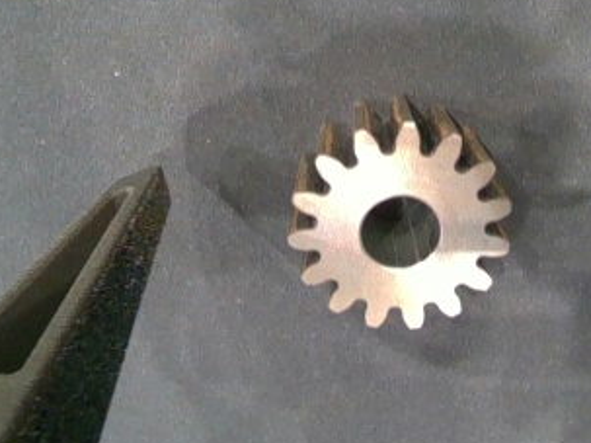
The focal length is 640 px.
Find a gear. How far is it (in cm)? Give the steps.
Location: (363, 235)
Edge pixels: (294, 208), (503, 218)
Span in the image = √((503 - 294)² + (218 - 208)²) = 209 px
Physical span ≈ 3.9 cm
Distance from the camera = focal length × physical span / span in the image = 640 × 3.9 / 209 = 11.9 cm
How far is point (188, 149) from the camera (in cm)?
13.8
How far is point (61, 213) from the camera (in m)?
0.14
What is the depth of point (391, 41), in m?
0.13
